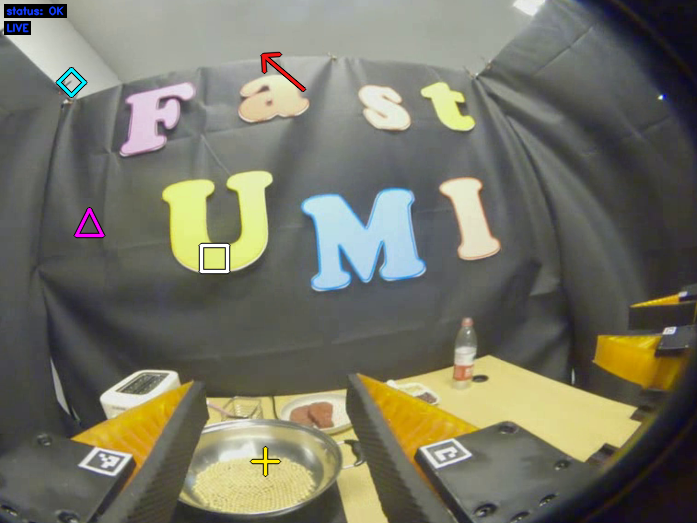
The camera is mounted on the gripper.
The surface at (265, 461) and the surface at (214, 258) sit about 66 cm from each other.
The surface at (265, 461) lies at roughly 41 cm from the camera.
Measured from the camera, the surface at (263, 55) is 213 cm away.
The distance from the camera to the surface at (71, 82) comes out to 72 cm.
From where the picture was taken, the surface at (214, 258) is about 82 cm away.
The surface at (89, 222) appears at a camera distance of 70 cm.
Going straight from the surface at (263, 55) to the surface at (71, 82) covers 197 cm.
